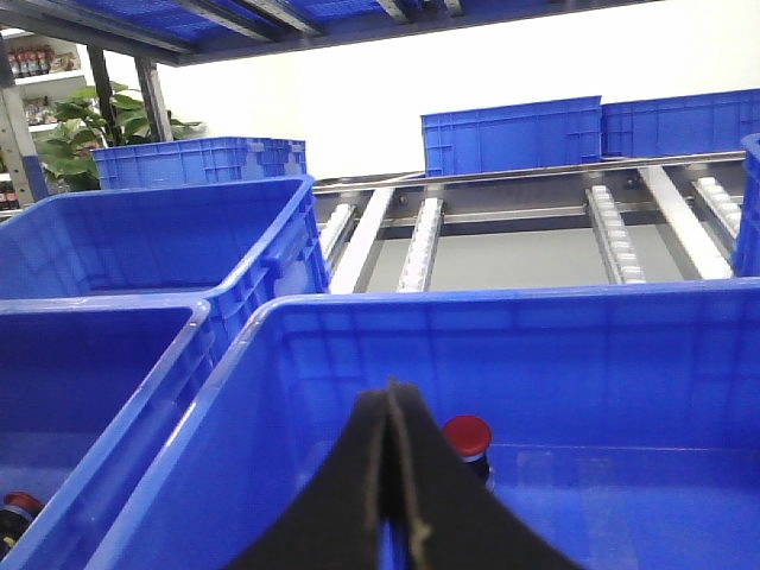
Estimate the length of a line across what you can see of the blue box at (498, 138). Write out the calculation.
True span ≈ 42.5 cm
Edge pixels: (425, 146), (600, 128)
Apparent span = √((600 - 425)² + (146 - 128)²) = 176 px
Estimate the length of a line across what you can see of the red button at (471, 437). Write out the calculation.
True span ≈ 3.5 cm
Edge pixels: (455, 417), (483, 452)
Apparent span = √((483 - 455)² + (452 - 417)²) = 45 px
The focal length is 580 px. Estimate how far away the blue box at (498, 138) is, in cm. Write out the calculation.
Distance = focal length · true span / apparent span = 580 · 42.5 / 176 = 140.1 cm
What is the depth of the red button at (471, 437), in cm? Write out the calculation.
Distance = focal length · true span / apparent span = 580 · 3.5 / 45 = 45.1 cm
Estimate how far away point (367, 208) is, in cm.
108.6
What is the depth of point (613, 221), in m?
0.93
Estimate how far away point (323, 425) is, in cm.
55.9
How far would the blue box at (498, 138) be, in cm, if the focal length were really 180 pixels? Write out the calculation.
Distance = focal length · true span / apparent span = 180 · 42.5 / 176 = 43.5 cm
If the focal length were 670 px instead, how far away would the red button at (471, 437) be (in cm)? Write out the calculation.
Distance = focal length · true span / apparent span = 670 · 3.5 / 45 = 52.1 cm
